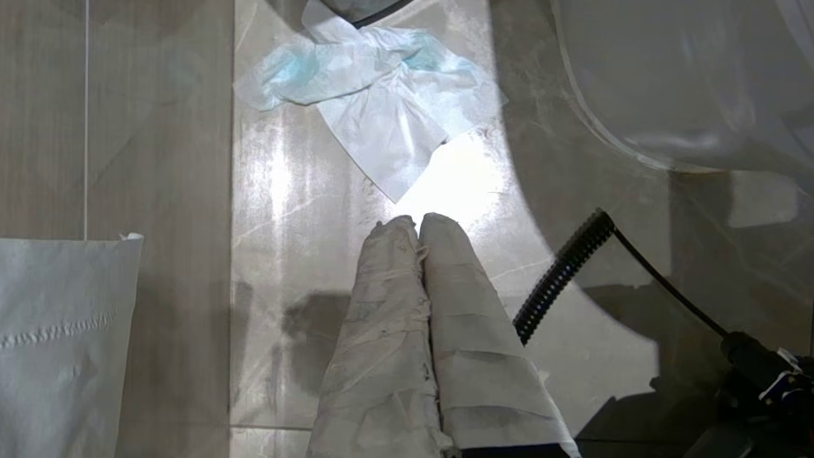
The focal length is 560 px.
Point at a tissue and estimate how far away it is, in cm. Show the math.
Location: (398, 93)
Opposite edges: (339, 140), (414, 29)
Apparent size = √((414 - 339)² + (140 - 29)²) = 134 px
Physical size ≈ 14.0 cm
Distance from the camera = focal length × physical size / apparent size = 560 × 14.0 / 134 = 58.5 cm
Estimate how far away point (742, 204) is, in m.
0.58
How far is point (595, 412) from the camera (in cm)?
60.4
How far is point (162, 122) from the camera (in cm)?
43.0
